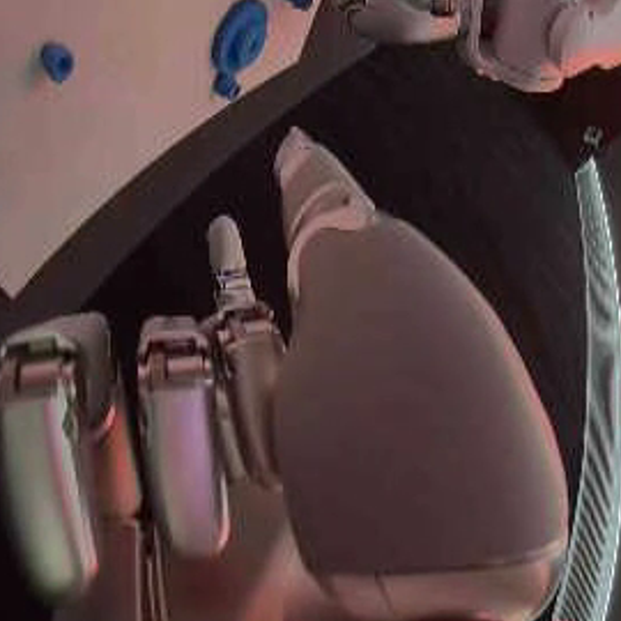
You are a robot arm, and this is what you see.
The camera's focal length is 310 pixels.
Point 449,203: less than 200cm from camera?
yes

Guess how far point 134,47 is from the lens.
around 14.6cm

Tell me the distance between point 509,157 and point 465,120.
around 32.0cm

